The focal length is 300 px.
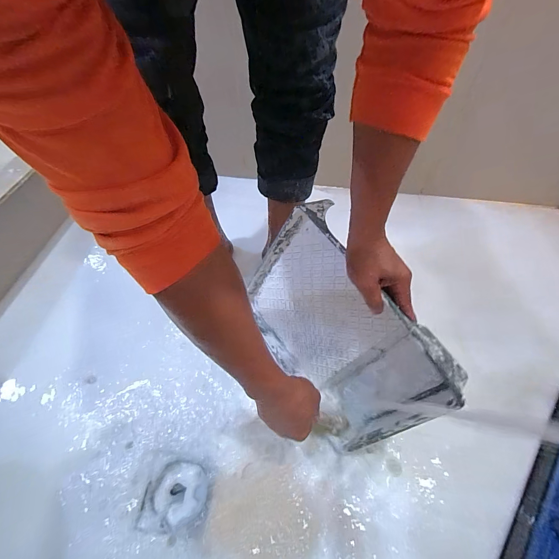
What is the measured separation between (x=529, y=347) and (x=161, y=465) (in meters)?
0.815

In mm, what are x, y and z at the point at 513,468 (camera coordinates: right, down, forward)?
(417, 336, 529)

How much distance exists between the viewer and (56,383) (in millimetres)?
625

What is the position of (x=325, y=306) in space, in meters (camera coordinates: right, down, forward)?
(0.080, 0.047, 0.510)

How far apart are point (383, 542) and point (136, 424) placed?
0.475 meters

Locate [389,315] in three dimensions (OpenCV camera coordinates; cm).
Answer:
(16.2, 5.3, 43.9)

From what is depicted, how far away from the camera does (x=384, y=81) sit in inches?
11.88

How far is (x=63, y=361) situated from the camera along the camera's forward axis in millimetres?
657

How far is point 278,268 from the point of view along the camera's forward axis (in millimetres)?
572

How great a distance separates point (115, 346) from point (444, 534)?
0.730m

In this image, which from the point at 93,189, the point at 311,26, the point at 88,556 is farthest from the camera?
the point at 88,556

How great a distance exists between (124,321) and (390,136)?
0.698m

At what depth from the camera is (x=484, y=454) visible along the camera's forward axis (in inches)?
21.61

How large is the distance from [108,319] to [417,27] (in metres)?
0.795

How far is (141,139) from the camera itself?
21.5 centimetres

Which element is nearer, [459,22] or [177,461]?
[459,22]

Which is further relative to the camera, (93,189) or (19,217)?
(19,217)

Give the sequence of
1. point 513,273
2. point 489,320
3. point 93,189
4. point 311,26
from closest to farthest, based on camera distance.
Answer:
point 93,189
point 311,26
point 489,320
point 513,273

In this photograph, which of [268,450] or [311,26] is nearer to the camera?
[311,26]

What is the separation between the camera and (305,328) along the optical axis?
0.562m

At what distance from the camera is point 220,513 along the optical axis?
497 mm

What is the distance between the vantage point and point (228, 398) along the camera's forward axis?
0.605 metres

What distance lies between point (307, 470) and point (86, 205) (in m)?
0.544
